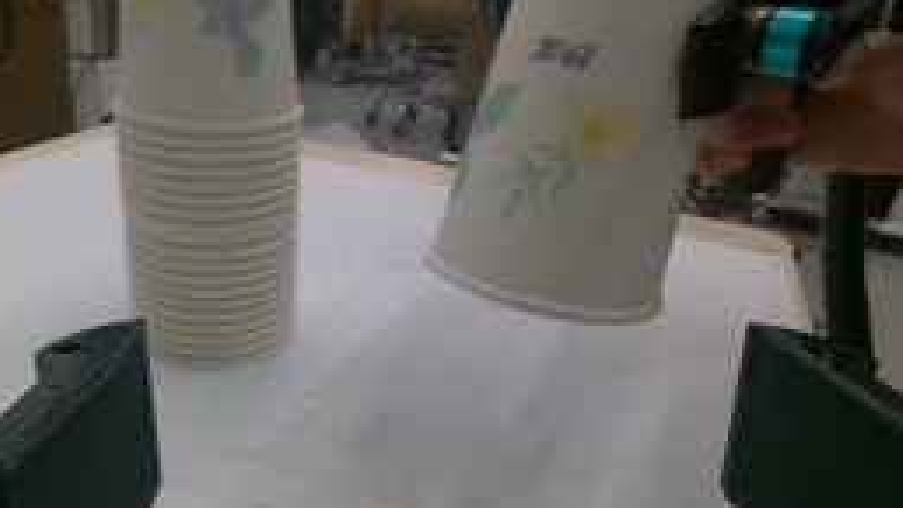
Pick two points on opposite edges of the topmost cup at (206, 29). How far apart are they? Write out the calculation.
Physical size ~ 6.1 cm
Endpoints: (120, 29), (292, 29)
Size in pixels = 292 - 120 = 172 px
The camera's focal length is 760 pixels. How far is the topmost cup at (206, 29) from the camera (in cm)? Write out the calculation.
Depth = focal length * physical size / size in pixels = 760 * 6.1 / 172 = 27.0 cm
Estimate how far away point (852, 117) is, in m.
0.270
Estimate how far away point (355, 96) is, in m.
3.614
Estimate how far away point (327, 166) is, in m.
0.599
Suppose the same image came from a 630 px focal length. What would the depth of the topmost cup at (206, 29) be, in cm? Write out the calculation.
Depth = focal length * physical size / size in pixels = 630 * 6.1 / 172 = 22.3 cm
